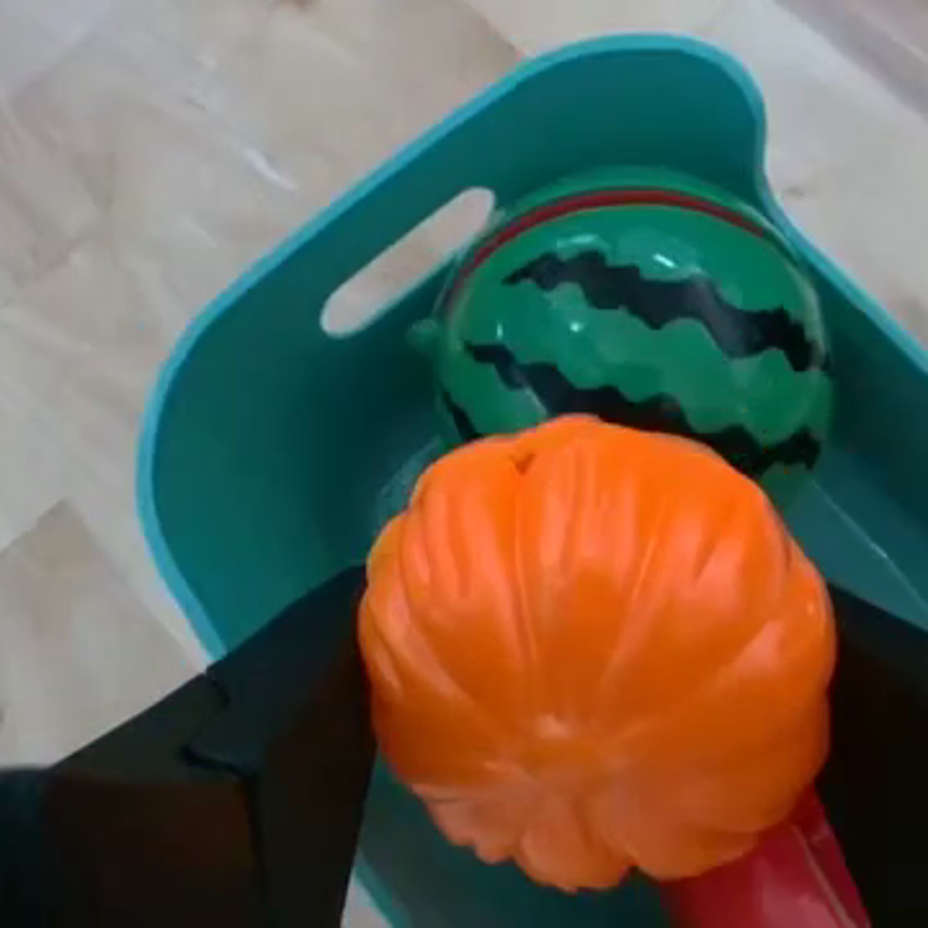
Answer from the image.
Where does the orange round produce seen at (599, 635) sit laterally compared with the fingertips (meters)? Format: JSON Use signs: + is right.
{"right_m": -0.003}
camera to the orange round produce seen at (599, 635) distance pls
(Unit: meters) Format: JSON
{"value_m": 0.072}
